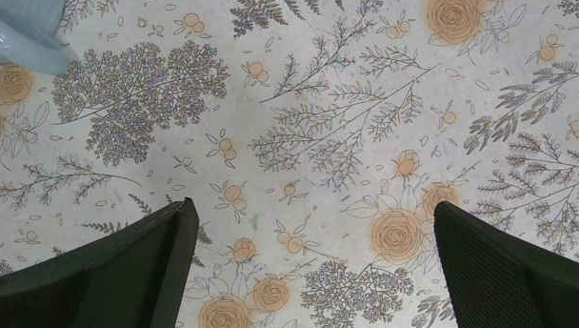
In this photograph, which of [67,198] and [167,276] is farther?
[67,198]

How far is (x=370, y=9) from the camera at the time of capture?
299mm

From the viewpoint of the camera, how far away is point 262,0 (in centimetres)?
30.3

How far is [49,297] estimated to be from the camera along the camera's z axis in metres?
0.073

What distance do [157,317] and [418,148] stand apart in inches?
9.30

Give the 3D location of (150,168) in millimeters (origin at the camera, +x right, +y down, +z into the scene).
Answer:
(-103, 3, 316)

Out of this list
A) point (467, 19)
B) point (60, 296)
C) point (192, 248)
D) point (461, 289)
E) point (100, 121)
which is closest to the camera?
point (60, 296)

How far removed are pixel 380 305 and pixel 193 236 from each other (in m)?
0.211

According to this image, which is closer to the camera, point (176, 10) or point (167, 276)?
point (167, 276)

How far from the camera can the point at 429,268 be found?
309 millimetres

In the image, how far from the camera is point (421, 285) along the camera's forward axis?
310 mm

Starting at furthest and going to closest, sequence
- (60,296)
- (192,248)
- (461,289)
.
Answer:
1. (192,248)
2. (461,289)
3. (60,296)

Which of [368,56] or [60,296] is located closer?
[60,296]

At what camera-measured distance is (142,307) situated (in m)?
0.108

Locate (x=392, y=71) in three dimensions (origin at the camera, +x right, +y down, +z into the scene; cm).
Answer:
(7.8, -6.9, 30.1)

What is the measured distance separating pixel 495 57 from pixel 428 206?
0.405ft

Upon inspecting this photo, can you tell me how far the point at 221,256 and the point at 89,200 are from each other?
4.25 inches

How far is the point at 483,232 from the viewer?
0.343ft

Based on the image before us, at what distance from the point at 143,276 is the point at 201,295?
0.225 meters

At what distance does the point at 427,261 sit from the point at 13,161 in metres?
0.322

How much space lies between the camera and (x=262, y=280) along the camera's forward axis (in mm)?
317

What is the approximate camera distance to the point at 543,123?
0.973ft

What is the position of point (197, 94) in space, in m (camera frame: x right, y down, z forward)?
(-0.068, -0.052, 0.310)
